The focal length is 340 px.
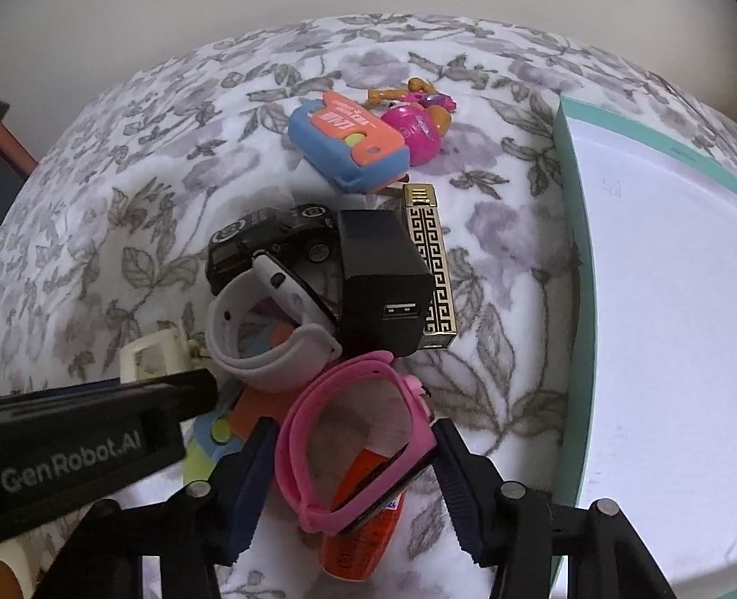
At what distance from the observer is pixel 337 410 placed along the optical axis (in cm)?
14.1

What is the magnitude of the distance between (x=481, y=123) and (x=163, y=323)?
243mm

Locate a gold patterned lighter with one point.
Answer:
(431, 266)

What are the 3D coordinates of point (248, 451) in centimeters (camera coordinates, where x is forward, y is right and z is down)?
(8.9, -3.6, 4.4)

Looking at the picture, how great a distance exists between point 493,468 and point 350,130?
0.492ft

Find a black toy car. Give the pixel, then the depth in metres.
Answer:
(269, 239), 0.152 metres

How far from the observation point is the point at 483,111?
0.688 feet

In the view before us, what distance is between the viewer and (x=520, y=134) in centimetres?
19.6

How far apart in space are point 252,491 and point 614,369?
0.16 metres

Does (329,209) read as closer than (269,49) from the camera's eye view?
Yes

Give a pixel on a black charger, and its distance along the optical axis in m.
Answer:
(384, 283), 0.108 m

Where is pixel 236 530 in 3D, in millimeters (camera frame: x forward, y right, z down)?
(61, -31, 54)

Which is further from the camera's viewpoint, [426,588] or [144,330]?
[144,330]

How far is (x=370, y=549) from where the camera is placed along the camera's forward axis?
0.10 m

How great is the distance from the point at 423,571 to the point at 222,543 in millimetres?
95

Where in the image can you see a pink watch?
[390,371]

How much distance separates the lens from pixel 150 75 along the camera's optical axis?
1.324ft

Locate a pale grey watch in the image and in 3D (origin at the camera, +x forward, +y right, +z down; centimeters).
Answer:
(280, 366), at (11.1, -3.0, 2.2)

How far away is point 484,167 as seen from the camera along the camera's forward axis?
0.613ft

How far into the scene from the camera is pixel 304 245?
15.8 centimetres

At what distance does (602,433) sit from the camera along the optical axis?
11.6cm

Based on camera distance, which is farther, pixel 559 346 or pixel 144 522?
pixel 559 346

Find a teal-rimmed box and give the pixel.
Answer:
[678,332]
